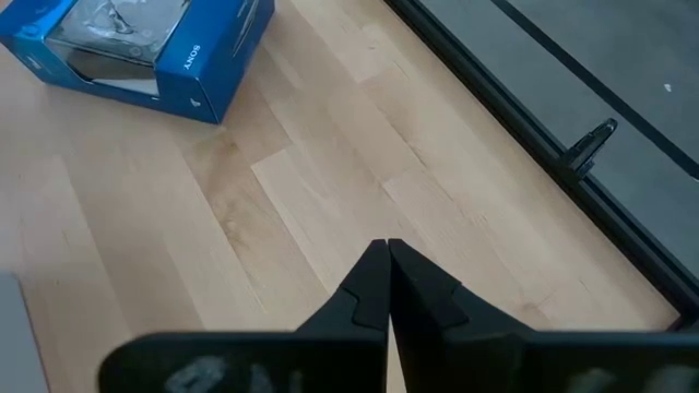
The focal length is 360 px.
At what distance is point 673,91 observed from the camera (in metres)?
1.403

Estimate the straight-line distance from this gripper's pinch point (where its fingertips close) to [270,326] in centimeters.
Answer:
19.7

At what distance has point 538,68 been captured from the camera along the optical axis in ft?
4.576

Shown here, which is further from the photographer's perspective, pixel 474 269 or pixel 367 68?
pixel 367 68

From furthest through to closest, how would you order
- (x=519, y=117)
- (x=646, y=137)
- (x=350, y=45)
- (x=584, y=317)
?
1. (x=646, y=137)
2. (x=350, y=45)
3. (x=519, y=117)
4. (x=584, y=317)

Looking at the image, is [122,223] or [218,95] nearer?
[122,223]

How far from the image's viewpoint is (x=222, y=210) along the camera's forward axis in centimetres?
31.0

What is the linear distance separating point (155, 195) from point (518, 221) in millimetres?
325

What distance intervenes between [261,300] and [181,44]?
0.224 m

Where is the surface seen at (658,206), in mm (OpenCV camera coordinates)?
(1053, 33, 1198)

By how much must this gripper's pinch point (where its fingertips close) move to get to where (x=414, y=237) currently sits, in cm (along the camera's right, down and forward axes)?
(4.7, 1.7, 20.2)

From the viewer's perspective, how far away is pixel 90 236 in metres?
0.293

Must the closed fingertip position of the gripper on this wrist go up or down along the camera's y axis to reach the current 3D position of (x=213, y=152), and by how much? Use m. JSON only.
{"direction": "up", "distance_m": 0.060}

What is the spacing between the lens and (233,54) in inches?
13.11

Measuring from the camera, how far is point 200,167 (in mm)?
325

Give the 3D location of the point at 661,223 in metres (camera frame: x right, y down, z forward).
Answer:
(1.037, 0.087, 1.168)

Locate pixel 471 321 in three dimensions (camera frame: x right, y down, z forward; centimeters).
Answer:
(2.1, 2.1, 6.0)

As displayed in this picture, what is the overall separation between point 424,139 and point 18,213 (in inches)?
14.37

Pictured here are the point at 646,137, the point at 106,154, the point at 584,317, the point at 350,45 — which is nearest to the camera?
the point at 584,317

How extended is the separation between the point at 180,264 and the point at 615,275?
0.370 meters

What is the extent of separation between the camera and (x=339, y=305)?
6.5cm

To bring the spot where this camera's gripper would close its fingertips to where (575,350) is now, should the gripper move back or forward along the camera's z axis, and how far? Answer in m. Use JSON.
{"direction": "back", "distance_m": 0.075}

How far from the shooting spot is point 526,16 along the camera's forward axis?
59.86 inches

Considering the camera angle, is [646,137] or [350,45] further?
[646,137]

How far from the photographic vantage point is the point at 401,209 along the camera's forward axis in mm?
321

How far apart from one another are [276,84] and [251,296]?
0.701ft

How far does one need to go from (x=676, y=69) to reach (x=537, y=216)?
1709 millimetres
